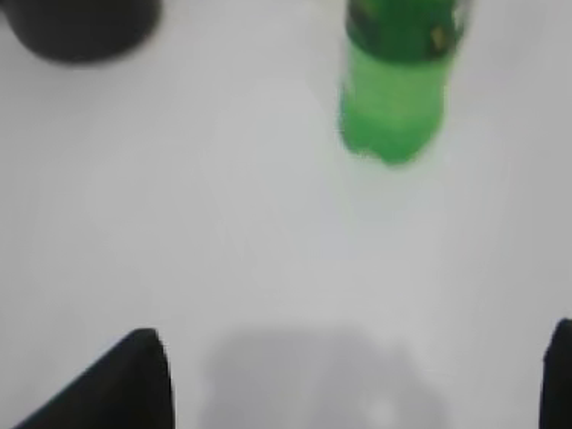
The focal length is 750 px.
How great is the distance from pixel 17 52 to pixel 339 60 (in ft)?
0.594

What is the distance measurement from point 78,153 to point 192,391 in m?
0.147

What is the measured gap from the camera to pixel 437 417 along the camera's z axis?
1.095ft

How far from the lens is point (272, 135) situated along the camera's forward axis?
0.417 m

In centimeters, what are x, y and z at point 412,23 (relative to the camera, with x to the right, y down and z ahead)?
(5.3, -8.0, 31.3)

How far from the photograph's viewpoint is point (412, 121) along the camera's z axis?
377 millimetres

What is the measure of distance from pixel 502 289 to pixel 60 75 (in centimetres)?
26.9

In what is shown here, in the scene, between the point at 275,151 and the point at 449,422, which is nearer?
the point at 449,422

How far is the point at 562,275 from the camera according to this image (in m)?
0.369

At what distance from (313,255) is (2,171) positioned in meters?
0.166

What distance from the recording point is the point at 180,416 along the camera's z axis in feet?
1.110

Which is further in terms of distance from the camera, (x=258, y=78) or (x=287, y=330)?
(x=258, y=78)

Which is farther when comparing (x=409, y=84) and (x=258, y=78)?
(x=258, y=78)

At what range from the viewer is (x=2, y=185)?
0.402 metres

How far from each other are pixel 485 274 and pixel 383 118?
0.094 m

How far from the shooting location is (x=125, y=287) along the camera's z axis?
1.218ft

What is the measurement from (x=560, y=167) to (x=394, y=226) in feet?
0.336

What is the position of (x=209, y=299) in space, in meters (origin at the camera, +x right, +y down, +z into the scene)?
(-0.036, 0.041, 0.367)

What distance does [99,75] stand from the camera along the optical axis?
17.24 inches

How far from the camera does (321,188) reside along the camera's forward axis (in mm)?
399

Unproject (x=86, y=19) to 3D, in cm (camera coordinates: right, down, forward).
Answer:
(-9.8, -9.7, 38.9)
